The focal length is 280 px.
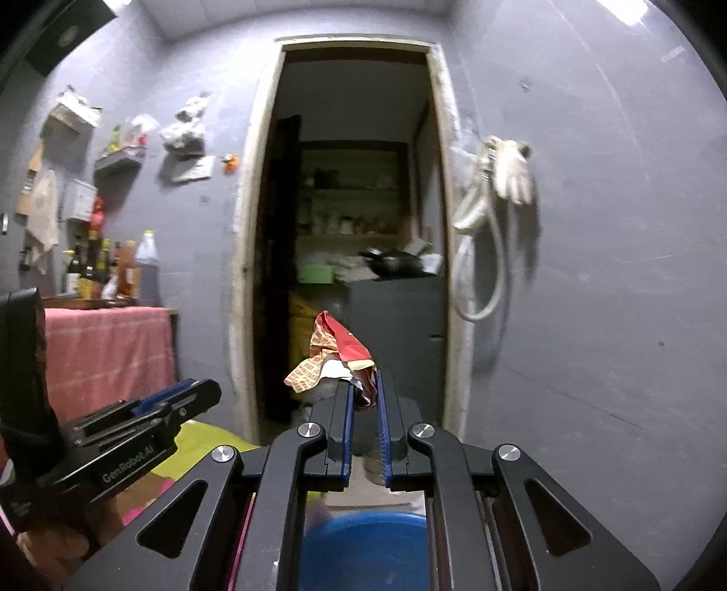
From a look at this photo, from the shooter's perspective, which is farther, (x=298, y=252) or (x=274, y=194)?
(x=298, y=252)

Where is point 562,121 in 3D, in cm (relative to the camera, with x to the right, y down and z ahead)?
(46.3, -41.6, 41.1)

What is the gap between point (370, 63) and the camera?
112.9 centimetres

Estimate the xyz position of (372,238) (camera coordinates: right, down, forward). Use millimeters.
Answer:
(94, -494, 2107)

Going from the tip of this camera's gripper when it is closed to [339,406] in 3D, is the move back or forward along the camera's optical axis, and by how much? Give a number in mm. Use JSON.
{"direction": "back", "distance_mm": 37}

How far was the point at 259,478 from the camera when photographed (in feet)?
0.205

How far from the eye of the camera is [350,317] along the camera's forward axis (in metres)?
1.182

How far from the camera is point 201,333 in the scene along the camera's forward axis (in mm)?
804

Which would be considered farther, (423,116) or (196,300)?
(423,116)

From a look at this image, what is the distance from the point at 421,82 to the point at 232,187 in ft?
4.382

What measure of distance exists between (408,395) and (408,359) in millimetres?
170

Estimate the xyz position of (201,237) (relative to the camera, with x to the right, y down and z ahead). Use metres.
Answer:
(-0.529, -0.217, 0.803)

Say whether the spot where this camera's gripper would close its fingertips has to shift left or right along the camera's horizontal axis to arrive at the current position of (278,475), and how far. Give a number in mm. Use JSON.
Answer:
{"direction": "left", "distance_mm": 22}

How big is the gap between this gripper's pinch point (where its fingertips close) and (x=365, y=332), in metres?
1.064

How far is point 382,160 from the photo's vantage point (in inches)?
83.09

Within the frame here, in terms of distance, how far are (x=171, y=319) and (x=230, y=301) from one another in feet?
0.794

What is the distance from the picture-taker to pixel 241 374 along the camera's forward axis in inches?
32.31

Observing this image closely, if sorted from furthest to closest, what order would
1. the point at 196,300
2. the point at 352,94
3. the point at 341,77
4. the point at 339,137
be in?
the point at 339,137 > the point at 352,94 > the point at 341,77 > the point at 196,300

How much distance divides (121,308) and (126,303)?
4.8 cm

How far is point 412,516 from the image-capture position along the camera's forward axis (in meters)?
0.362

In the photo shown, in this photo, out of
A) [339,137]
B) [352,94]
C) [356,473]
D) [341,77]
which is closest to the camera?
[356,473]

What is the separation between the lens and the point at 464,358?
2.759 ft

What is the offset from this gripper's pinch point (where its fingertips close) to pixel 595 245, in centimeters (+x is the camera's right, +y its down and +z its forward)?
(45.9, -14.8, 26.4)

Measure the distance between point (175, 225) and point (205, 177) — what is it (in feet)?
0.649

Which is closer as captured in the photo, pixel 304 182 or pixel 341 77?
pixel 341 77

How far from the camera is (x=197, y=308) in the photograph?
31.63 inches

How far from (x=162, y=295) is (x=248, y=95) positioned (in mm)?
826
